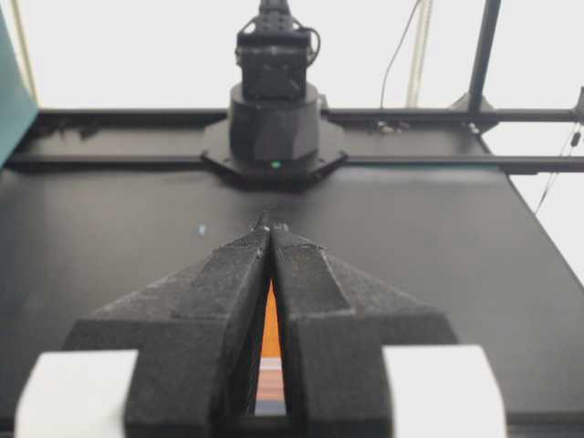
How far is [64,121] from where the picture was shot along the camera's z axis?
2.712 ft

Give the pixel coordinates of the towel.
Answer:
(271, 319)
